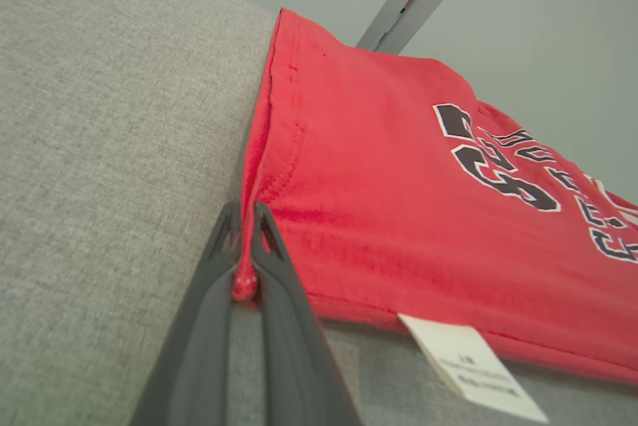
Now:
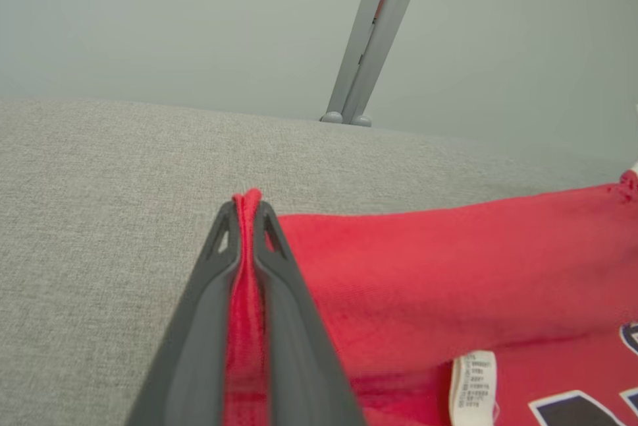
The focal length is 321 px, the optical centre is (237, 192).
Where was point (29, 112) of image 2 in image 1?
out of view
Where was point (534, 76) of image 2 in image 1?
[550, 97]
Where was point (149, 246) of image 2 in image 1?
[134, 54]
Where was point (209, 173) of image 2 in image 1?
[219, 25]
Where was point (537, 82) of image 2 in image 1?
[550, 104]
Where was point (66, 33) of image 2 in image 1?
out of view
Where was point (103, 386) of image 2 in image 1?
[41, 145]
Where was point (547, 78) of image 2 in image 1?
[561, 102]
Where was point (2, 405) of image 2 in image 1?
out of view
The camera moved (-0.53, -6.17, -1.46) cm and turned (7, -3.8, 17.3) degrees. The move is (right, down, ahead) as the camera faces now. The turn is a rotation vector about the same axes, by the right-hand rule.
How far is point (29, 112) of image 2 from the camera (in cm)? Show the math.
In image 1: out of view, so can't triangulate
Depth by eye ≈ 28.4 cm
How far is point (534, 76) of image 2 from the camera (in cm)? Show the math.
In image 1: (550, 97)
Lens distortion: too large to triangulate
Depth by eye ≈ 57.1 cm
